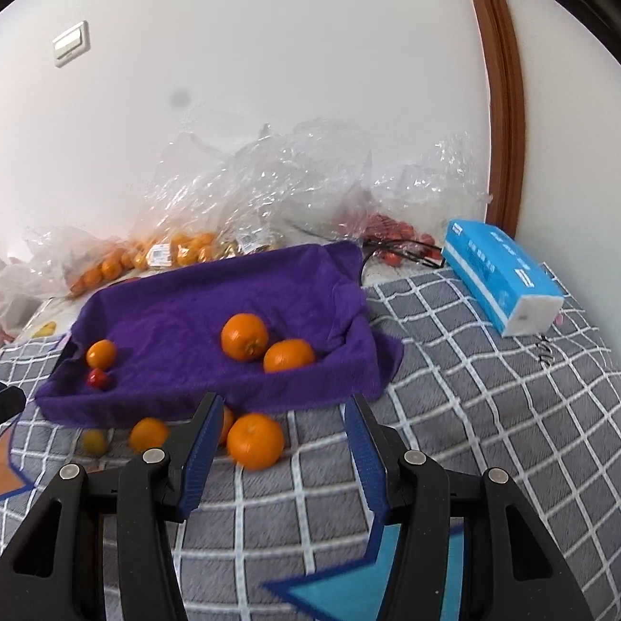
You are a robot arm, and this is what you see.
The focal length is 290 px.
Which side of the frame should the arm head for if it wants to avoid the red cherry-like fruit at (99,380): left or right?

right

If rows were numbered upward starting from the bottom edge, which of the large orange at (255,436) or the blue tissue pack at (521,300) would be in a lower-numbered row?

the large orange

Suppose a hand passes sideways just in front of the lens, blocking the smaller orange fruit at (287,354) earlier than the red cherry-like fruit at (99,380). From which side, left or right, did it enter?

right

To reach the blue tissue pack at (521,300) starting at the large orange at (255,436), which would be the wrong way to move in the image, left or right?

left

Which image half, right or left, should the arm drop a lid in so it is on the other side from the blue tissue pack at (521,300)?

left

